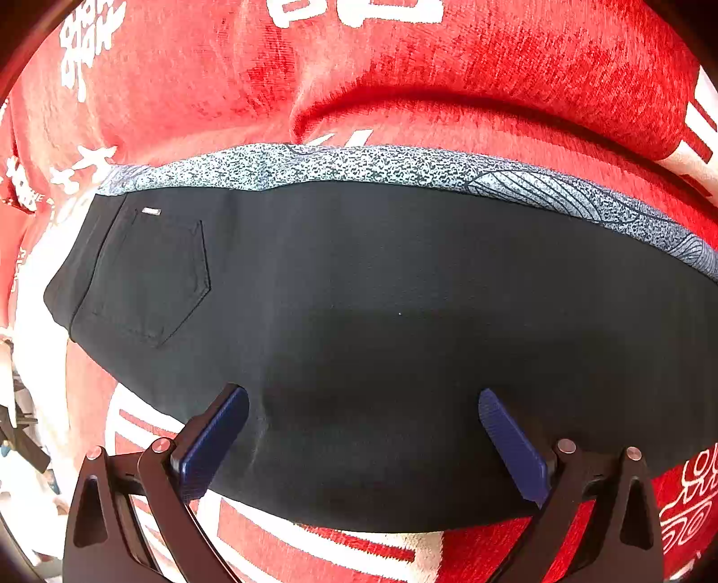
Question: Camera-to-speckled grey-blue patterned cloth at [359, 166] range?
Answer: Close to 16.3 centimetres.

Question: Which object lies further away from the lens, the back pocket or the surface at [484, 159]?
Answer: My answer is the back pocket.

Question: how far away is the surface at [293, 360] from the camera in this shot
Answer: Somewhere near 14.4 centimetres.

Question: The surface at [519, 430] vs the surface at [512, 261]: is the first one farther from the camera? Yes or no?
Answer: No.

Question: Camera-to-red sofa cover at [403, 81] range?
Answer: Depth: 15.9 centimetres.

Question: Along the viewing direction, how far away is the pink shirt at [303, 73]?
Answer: I can't spot any pink shirt.

